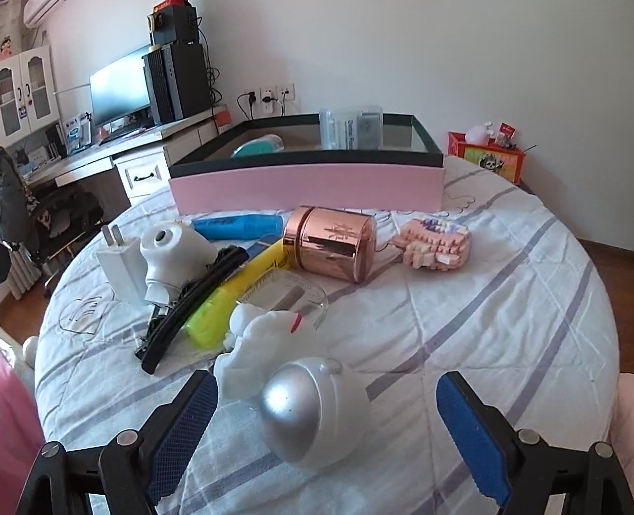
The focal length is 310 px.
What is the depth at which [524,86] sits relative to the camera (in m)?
1.051

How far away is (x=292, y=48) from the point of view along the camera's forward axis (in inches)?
47.33

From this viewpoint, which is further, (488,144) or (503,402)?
(488,144)

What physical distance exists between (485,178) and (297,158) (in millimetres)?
247

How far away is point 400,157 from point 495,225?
0.357 ft

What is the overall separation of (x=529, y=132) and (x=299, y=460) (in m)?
1.687

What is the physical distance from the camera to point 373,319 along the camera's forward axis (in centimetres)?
17.2

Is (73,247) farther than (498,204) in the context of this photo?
Yes

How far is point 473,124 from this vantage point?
4.077 feet

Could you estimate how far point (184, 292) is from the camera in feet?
0.582

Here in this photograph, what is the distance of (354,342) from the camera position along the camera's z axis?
0.160 metres

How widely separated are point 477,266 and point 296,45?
56.64 inches

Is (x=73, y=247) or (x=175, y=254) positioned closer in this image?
(x=175, y=254)

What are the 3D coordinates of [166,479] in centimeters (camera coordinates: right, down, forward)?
(-4.2, 5.8, 5.9)

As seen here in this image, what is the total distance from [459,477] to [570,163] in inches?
71.55

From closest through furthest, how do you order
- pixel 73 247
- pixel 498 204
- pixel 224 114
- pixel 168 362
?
1. pixel 168 362
2. pixel 498 204
3. pixel 224 114
4. pixel 73 247

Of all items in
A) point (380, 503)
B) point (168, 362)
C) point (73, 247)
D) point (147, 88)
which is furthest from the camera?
point (73, 247)

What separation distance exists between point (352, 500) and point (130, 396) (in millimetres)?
127

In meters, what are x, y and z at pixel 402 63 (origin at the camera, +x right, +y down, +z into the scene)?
(0.378, -0.908, 1.159)

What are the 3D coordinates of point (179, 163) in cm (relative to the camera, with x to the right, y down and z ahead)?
(-15.6, -11.2, 31.4)

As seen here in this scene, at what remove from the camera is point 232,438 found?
0.116 metres

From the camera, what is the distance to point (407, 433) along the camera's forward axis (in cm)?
11.1

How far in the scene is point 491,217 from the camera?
0.263m
